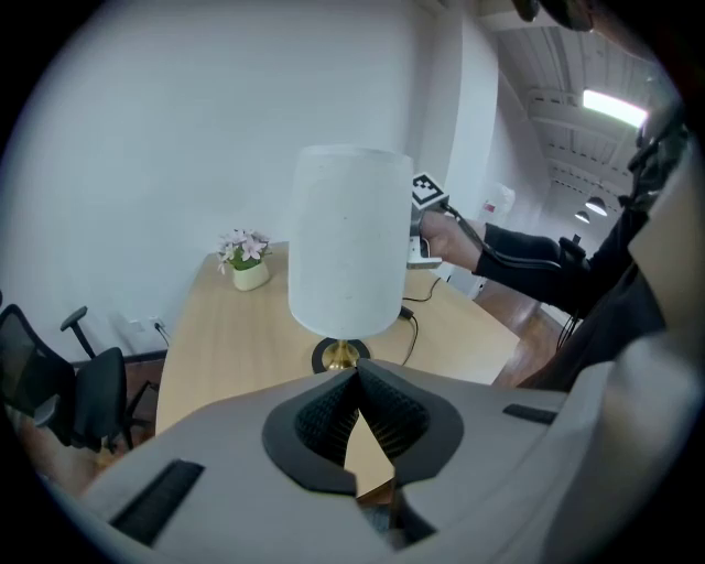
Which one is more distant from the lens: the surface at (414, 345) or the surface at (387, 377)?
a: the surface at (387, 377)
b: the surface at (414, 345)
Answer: b
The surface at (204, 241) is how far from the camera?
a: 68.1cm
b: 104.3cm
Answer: a
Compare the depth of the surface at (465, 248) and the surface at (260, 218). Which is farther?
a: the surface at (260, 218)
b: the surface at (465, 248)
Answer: a
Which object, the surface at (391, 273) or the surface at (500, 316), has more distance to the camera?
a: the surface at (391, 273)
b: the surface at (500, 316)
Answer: b
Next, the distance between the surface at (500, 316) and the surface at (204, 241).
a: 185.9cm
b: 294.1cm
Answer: b
